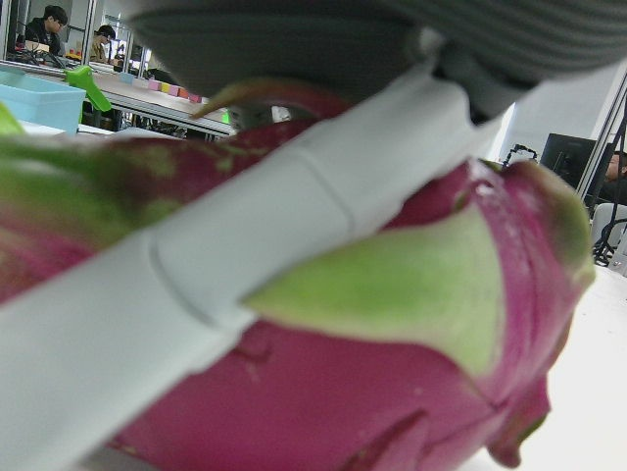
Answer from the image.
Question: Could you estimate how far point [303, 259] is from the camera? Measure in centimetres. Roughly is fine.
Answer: Around 7 cm.

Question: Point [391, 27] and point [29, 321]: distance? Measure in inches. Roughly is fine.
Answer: ~3 in

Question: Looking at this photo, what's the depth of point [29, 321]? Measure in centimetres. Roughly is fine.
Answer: Somewhere near 6 cm.

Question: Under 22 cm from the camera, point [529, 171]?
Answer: yes

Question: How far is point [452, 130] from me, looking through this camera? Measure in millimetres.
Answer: About 75 mm.

